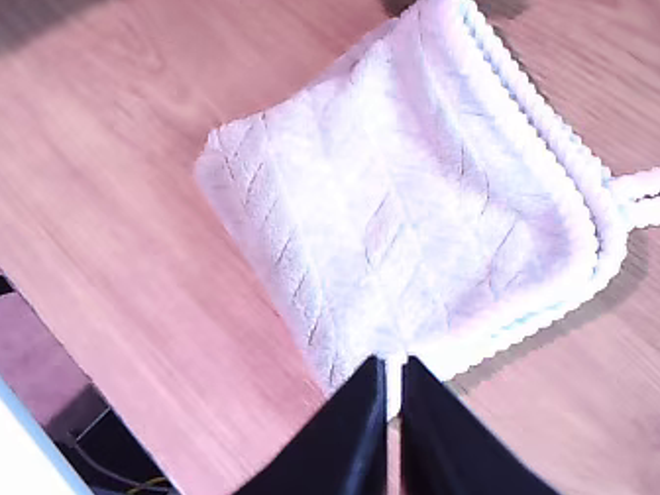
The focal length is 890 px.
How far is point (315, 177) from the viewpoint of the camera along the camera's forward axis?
1.254ft

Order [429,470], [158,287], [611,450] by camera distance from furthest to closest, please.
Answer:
[158,287]
[611,450]
[429,470]

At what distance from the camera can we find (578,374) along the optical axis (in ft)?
1.147

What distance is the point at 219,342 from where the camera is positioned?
38.3cm

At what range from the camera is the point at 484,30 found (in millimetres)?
364

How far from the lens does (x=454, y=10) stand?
35.5cm

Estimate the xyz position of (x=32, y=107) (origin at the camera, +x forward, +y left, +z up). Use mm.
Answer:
(432, 142, 67)

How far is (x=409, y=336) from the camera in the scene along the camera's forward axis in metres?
0.353

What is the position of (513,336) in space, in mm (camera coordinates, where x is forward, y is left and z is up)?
(344, -71, -35)

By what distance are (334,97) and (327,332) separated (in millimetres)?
102

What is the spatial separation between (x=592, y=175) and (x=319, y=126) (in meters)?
0.118

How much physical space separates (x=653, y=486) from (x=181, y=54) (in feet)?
0.915

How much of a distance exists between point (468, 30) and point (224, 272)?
0.147m

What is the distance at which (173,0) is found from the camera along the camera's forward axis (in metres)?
0.432

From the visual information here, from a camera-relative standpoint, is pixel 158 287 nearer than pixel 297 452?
No

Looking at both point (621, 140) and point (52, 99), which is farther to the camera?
point (52, 99)

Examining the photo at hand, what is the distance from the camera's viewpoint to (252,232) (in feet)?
1.262

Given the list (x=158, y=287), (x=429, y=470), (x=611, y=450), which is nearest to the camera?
(x=429, y=470)

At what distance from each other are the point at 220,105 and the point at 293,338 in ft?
0.381

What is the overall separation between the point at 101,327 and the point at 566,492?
0.206 metres

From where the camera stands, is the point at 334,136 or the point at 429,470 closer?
the point at 429,470

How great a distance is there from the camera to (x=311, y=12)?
41.5 centimetres

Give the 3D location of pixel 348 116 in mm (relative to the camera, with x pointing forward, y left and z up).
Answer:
(384, -8, 57)
